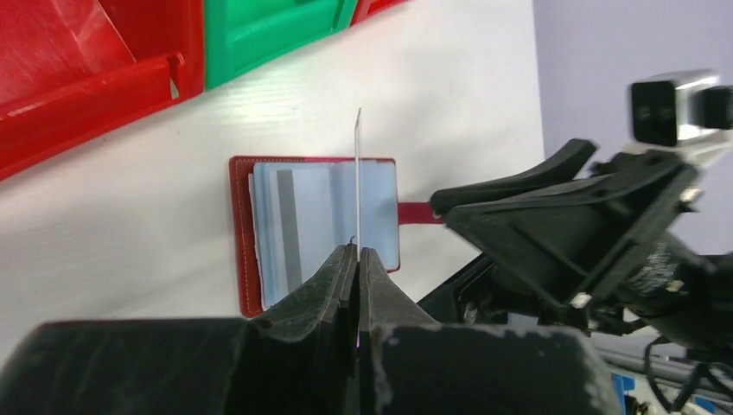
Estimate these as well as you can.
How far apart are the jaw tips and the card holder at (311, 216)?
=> 126 mm away.
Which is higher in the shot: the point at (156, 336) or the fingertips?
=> In the shot, the fingertips appear higher than the point at (156, 336).
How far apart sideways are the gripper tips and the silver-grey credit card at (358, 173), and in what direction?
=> Should be 8 mm left.
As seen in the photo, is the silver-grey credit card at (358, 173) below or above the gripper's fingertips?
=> The silver-grey credit card at (358, 173) appears above the gripper's fingertips in the photo.
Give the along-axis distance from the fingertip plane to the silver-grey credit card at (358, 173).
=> Roughly 134 mm ahead of the tips.
